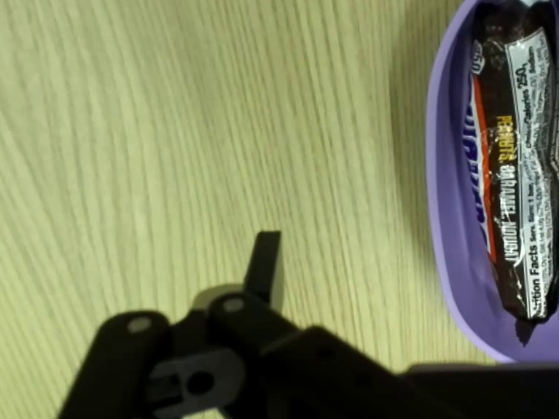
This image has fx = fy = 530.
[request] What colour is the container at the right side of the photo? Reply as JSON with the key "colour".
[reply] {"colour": "purple"}
[request] In terms of distance from the camera, does the surface at (19,307) exceed the surface at (490,130)? Return a boolean.
[reply] true
[request] At what distance from the camera does the surface at (461,103) appear?
[reply] 19.5 cm
[request] If I'm looking through this camera, how far away is the brown bar at (522,166)?
[reply] 19.0 cm
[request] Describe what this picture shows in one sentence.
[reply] A black robot gripper is over a light wood-grain surface, with a purple container holding a wrapped candy bar at the right.
[request] Tell me how far it is between the brown bar at (522,166) and the surface at (19,307).
[reply] 23.3 cm
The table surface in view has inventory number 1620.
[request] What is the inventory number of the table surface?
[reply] The table surface's inventory number is 1620.
